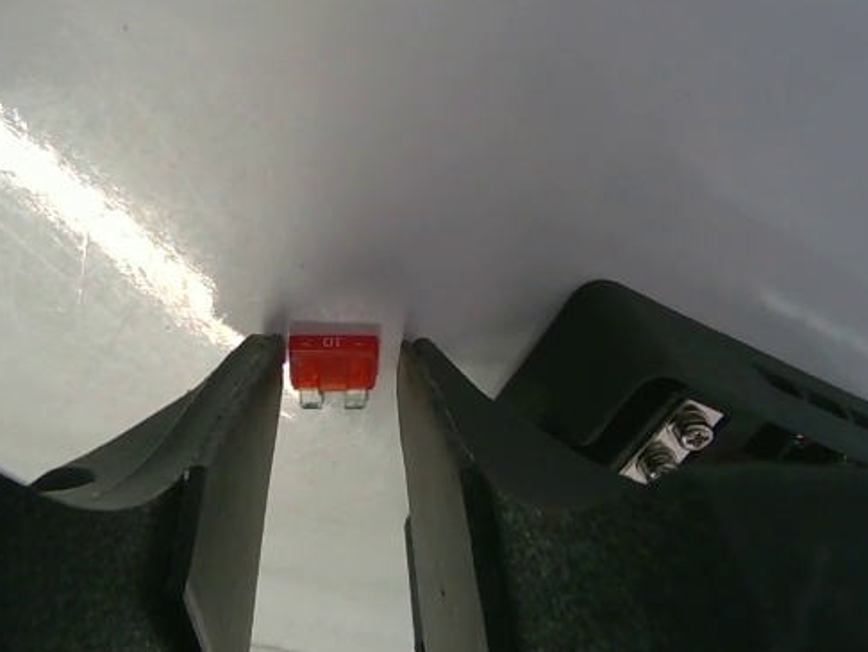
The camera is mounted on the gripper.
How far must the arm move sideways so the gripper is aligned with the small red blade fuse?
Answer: right 0.2 cm
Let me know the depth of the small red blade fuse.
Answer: 14.7 cm
